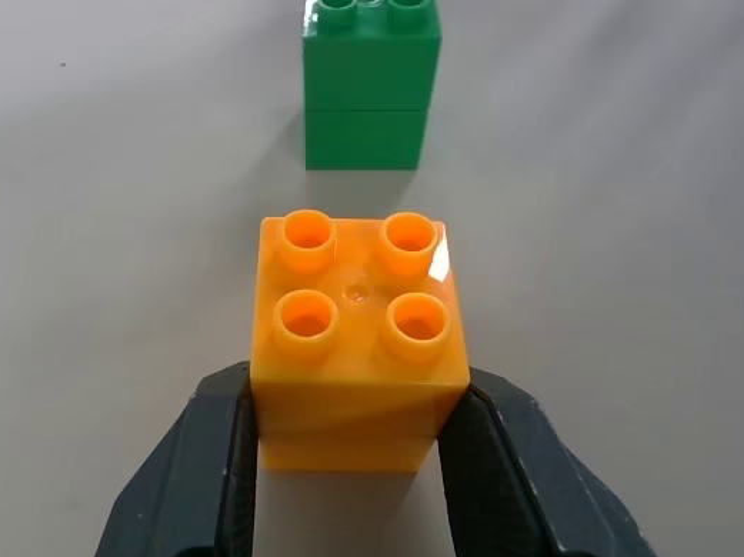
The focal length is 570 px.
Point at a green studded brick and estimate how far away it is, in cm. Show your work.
Pixel: (370, 86)
Edge pixels: (303, 55), (437, 55)
Apparent size = 437 − 303 = 134 px
Real size ≈ 3.1 cm
Distance from the camera = focal length × real size ÷ apparent size = 570 × 3.1 ÷ 134 = 13.2 cm
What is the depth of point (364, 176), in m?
0.15
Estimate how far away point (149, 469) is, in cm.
6.8
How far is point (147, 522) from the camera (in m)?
0.06
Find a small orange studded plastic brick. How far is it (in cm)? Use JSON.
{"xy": [359, 336], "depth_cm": 8.5}
